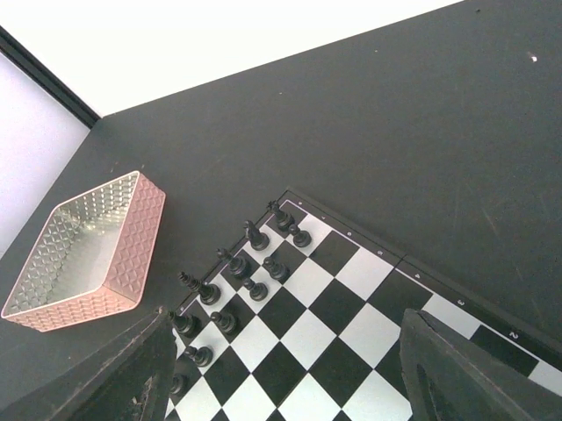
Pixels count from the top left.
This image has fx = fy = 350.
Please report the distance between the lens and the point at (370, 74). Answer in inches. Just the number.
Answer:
16.3
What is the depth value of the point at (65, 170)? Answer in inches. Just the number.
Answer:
27.8
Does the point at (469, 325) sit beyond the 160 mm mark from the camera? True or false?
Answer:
True.
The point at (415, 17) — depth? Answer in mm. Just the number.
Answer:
441
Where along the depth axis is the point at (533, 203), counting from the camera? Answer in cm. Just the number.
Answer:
24.4
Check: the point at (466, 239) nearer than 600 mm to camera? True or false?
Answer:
True.
